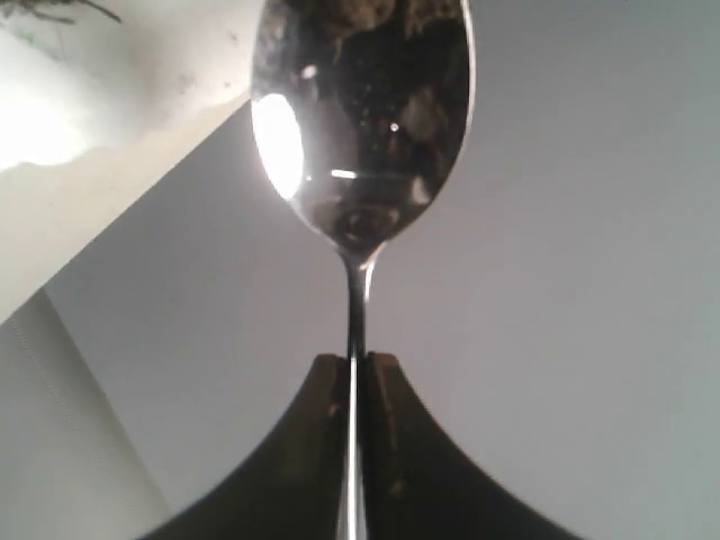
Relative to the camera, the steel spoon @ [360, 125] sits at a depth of 10.8 centimeters.
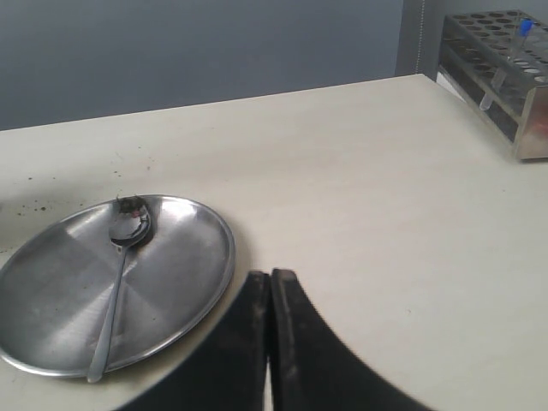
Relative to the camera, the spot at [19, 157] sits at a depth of 56.9 centimeters.
